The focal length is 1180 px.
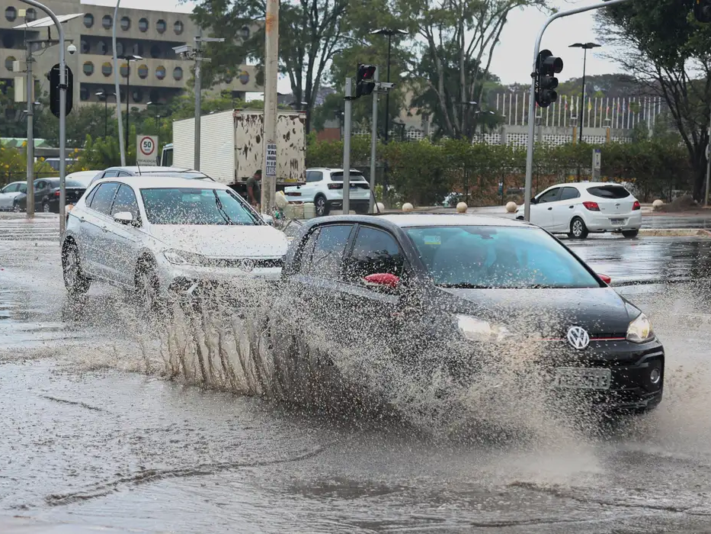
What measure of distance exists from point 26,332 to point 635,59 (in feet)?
147

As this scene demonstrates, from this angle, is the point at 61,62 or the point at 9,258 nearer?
the point at 9,258

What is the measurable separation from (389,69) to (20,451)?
5319cm

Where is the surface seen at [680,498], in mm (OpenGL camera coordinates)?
(1604, -1140, -5836)

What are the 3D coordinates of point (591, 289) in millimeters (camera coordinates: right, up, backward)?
(1615, -154, -8086)

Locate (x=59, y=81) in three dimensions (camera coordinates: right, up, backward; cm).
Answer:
(-643, 402, -2559)

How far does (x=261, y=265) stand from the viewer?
1257 cm

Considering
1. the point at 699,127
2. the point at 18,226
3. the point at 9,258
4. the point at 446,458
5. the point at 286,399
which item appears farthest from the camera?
the point at 699,127

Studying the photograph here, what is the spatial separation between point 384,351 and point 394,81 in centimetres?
5986

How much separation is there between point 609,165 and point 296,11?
21.5 m

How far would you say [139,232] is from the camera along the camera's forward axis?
13.5 metres

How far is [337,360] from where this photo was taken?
312 inches

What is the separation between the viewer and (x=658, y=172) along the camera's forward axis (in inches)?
2205

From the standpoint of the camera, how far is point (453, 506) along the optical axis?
5.62m

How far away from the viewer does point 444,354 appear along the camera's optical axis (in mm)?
7147

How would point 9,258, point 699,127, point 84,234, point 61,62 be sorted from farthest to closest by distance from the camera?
point 699,127
point 61,62
point 9,258
point 84,234

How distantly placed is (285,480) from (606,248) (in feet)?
68.5

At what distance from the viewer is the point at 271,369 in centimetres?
861

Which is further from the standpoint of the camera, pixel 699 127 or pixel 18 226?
pixel 699 127

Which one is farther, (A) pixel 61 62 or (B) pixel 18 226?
(B) pixel 18 226

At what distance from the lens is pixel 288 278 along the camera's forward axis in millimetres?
9068

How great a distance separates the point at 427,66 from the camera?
70021mm

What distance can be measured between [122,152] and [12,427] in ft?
127
